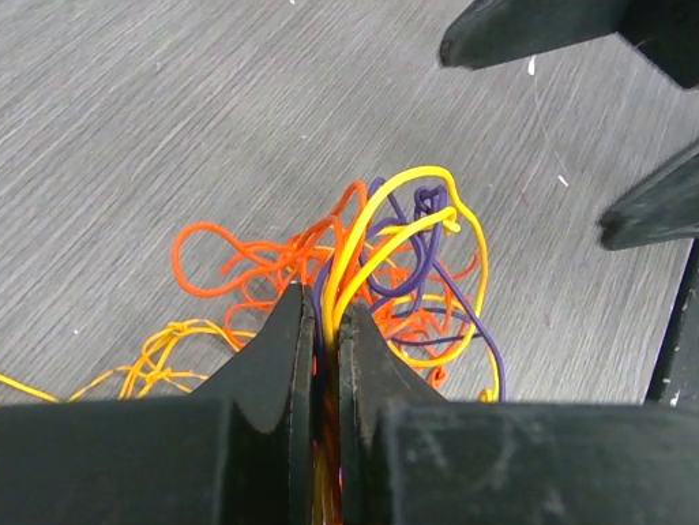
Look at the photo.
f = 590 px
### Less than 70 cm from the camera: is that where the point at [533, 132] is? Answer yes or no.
yes

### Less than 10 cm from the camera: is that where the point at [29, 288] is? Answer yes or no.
no

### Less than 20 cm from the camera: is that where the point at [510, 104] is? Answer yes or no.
no

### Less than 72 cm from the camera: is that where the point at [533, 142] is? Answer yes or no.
yes

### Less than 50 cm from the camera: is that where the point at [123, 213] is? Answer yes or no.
yes

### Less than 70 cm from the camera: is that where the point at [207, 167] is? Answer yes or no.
yes

